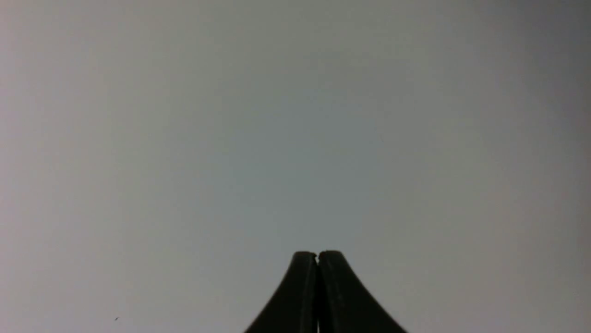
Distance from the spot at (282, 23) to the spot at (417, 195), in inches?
7.5 inches
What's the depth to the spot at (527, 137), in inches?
14.9 inches
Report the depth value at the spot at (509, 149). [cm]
37.6 centimetres
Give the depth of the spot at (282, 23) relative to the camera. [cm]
36.1 centimetres
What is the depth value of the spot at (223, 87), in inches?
14.1 inches
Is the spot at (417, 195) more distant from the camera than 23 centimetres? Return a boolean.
true
